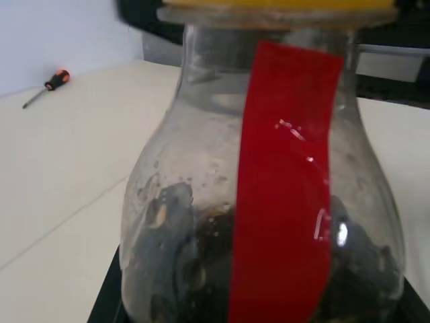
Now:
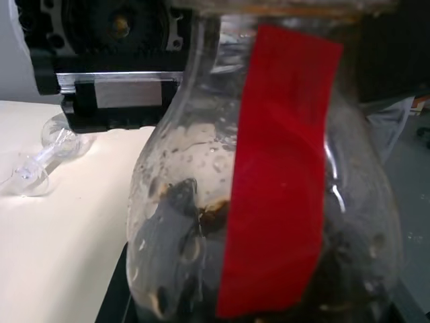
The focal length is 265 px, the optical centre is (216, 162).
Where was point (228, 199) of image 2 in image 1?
moved
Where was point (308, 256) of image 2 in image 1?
on the gripper
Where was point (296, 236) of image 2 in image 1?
on the gripper
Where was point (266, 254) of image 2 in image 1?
on the gripper
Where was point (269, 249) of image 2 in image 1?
on the gripper
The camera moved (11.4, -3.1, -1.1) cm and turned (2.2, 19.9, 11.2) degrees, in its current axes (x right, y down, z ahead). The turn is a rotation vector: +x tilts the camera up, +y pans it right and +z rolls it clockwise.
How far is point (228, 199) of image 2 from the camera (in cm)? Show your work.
Same point in image 1: it moved, so can't triangulate
Estimated depth ≈ 6.2 cm
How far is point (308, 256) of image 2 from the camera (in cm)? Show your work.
Same point in image 1: it moves with the camera, so can't triangulate
Estimated depth ≈ 5.6 cm
